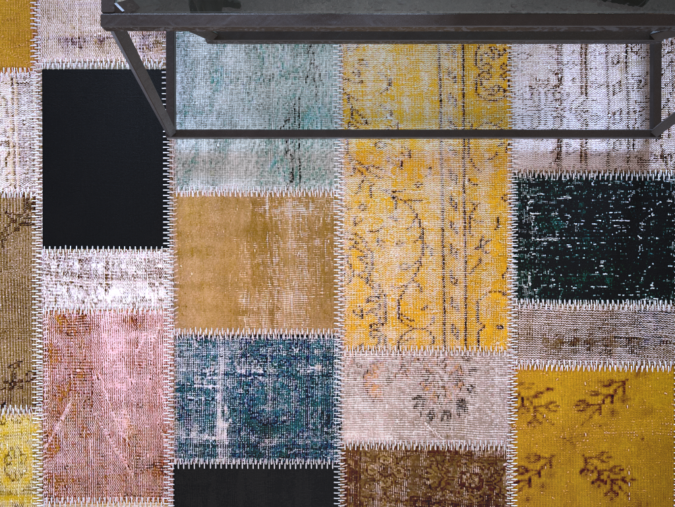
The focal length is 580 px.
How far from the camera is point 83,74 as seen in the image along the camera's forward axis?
1.02 m

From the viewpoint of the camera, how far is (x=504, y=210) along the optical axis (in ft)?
3.34

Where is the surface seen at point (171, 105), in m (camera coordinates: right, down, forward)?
(-0.28, -0.26, 0.99)

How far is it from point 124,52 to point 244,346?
53 centimetres

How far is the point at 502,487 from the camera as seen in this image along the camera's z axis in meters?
1.02

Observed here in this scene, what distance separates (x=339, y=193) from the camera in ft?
3.34

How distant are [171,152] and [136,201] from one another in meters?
0.11

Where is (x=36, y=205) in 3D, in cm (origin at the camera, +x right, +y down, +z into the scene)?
(-52, -9, 102)

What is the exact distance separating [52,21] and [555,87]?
0.88 m

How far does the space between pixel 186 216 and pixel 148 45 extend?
12.0 inches

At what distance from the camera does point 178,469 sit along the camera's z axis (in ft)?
3.35

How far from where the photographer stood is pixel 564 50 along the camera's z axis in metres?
1.02

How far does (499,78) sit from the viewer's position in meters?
1.02

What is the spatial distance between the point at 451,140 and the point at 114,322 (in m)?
0.67

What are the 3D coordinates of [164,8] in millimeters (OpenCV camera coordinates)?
(-184, -263, 620)

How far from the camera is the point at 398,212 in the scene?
102cm

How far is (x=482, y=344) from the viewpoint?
1020 mm

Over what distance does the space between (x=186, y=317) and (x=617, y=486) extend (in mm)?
810
